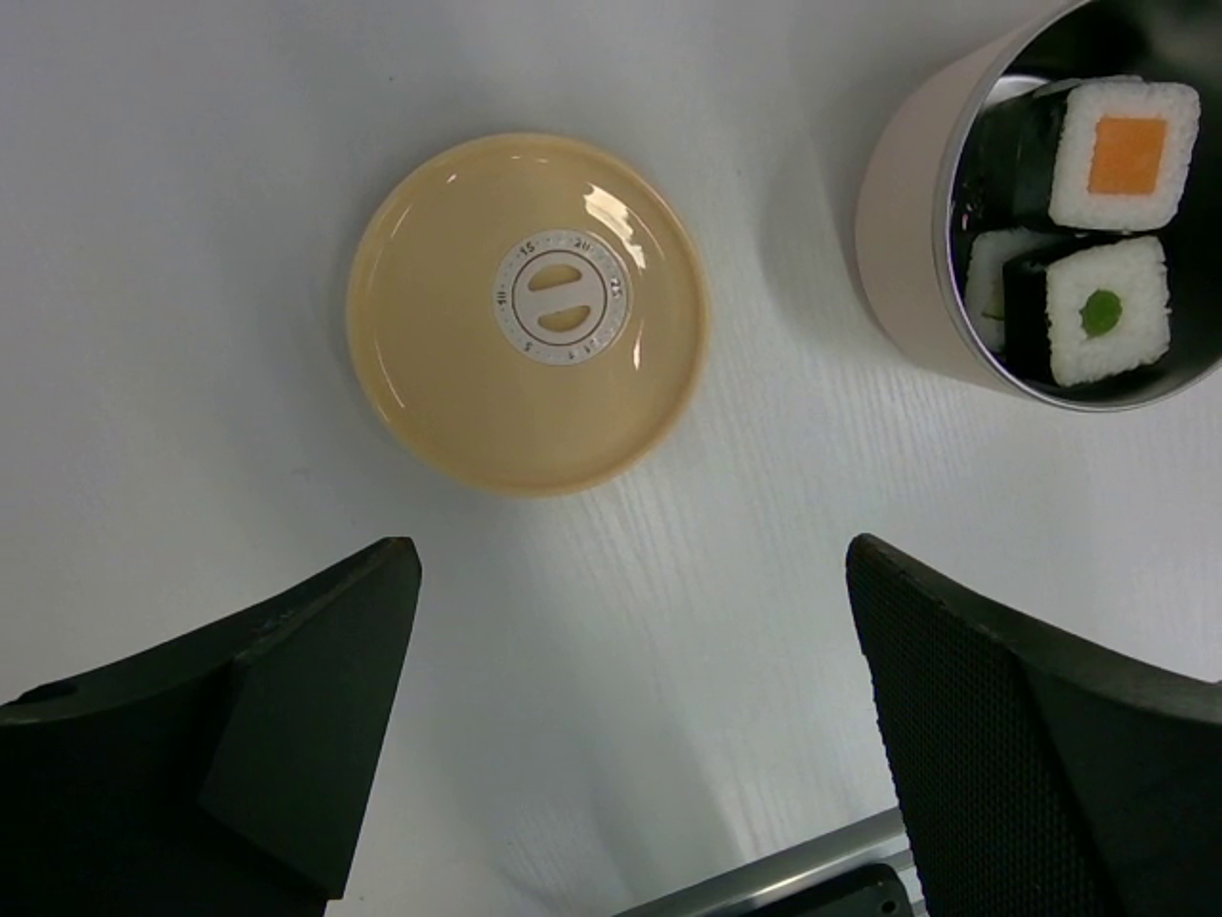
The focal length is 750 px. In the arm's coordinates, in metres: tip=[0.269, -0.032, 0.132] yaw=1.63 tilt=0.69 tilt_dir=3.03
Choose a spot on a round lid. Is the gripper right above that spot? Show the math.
Round lid: at (527, 310)
Going straight down, the gripper lands at: (587, 454)
Error right in the image: about -0.018 m
Error up in the image: about 0.048 m
Image right, in the arm's axes = (cos(yaw), sin(yaw)) = (cos(1.63), sin(1.63)) = (-0.059, 0.998)
Image up, in the arm's axes = (-sin(yaw), cos(yaw)) = (-0.998, -0.059)
Move = error right * image right + error up * image up = -0.018 * (-0.059, 0.998) + 0.048 * (-0.998, -0.059) = (-0.047, -0.021) m
New position = tip + move = (0.269, -0.032) + (-0.047, -0.021) = (0.222, -0.053) m
Distance to move = sqrt((-0.047)^2 + (-0.021)^2) = 0.051 m
Lined up (within 0.02 m)? 0.051 >= 0.02, so no
